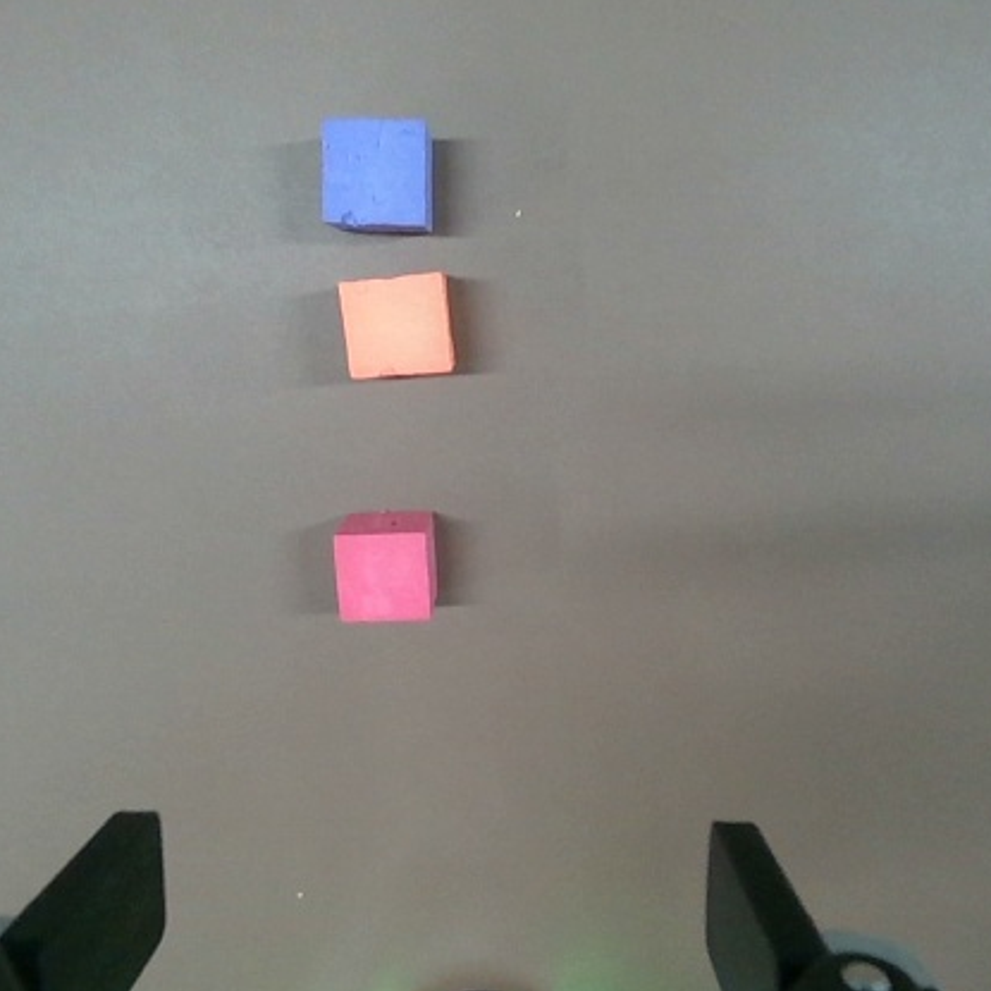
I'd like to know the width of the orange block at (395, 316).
Probably around 6.2 centimeters.
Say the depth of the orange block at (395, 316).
Around 56.0 centimeters.
